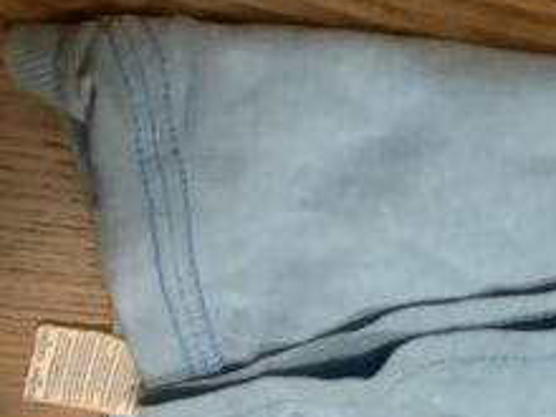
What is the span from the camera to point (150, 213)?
0.188 meters

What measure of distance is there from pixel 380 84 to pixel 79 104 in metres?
0.067

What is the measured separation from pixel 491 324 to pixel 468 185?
0.142 feet

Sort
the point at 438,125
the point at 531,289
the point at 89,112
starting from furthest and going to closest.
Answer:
the point at 531,289 → the point at 438,125 → the point at 89,112

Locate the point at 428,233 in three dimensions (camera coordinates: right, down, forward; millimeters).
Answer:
(37, 7, 208)

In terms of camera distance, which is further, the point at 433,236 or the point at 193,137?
the point at 433,236

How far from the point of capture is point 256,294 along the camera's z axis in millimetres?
206

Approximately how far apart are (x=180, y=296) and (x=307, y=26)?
0.071 meters

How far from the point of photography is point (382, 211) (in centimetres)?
20.3

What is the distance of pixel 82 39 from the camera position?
0.170m

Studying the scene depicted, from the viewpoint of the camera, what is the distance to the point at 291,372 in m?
0.219

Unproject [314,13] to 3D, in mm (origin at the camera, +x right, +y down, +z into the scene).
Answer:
(8, -43, 187)

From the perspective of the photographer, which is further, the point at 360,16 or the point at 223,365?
the point at 223,365

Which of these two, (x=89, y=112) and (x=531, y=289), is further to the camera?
(x=531, y=289)

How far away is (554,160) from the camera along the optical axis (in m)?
0.210

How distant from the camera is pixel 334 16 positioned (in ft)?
0.617

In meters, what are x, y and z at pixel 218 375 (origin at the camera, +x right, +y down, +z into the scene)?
(-0.016, 0.045, 0.216)

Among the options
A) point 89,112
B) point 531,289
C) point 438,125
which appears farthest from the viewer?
point 531,289

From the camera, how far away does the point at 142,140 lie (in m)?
0.180

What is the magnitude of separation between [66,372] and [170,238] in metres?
0.054

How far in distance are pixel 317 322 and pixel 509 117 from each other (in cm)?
6.9

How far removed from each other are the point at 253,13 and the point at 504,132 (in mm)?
68

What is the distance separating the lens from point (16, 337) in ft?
0.677
